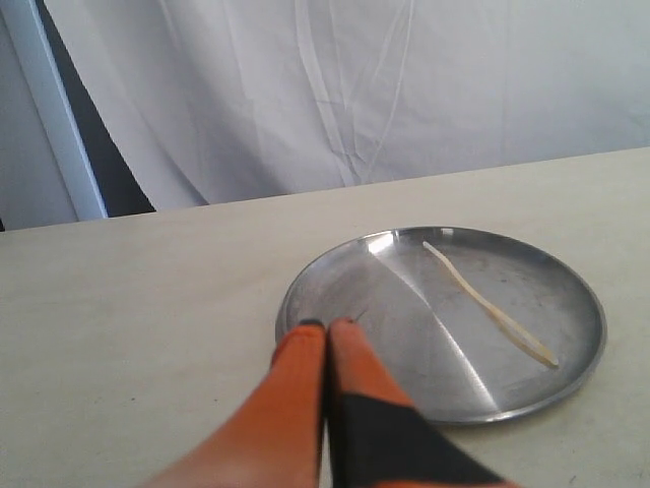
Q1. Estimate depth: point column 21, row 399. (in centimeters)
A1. 40.1 cm.

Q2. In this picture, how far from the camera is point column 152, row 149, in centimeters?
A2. 78.8 cm.

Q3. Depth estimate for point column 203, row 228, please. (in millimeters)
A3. 631 mm.

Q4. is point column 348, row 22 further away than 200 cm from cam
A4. Nope.

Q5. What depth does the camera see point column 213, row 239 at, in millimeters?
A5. 601 mm.

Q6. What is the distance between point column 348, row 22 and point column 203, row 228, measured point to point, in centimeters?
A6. 34.2 cm.

